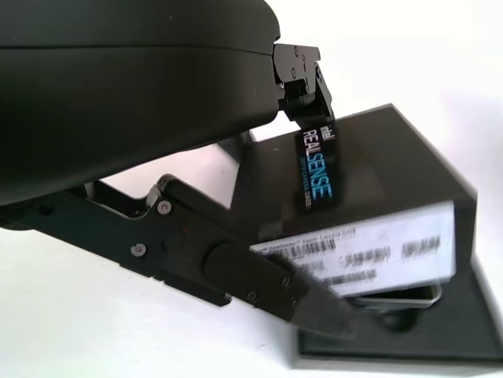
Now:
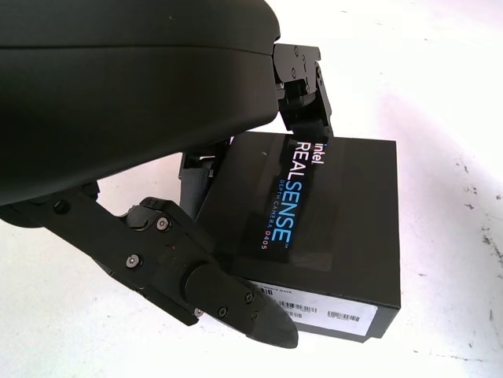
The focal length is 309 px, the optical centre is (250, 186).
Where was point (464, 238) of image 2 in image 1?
out of view
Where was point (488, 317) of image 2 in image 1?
out of view
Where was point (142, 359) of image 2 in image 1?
out of view
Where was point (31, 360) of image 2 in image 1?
out of view
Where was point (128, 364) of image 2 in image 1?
out of view
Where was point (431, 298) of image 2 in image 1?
out of view
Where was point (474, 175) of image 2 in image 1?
out of view
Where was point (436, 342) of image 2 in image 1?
out of view
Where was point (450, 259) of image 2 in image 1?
out of view
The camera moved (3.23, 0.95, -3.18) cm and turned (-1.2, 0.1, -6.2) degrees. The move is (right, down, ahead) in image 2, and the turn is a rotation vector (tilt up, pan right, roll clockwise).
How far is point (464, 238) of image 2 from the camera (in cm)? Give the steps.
Same point in image 1: out of view, so can't triangulate
Depth ≈ 25.8 cm
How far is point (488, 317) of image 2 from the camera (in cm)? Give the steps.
Same point in image 1: out of view, so can't triangulate
Depth ≈ 22.3 cm
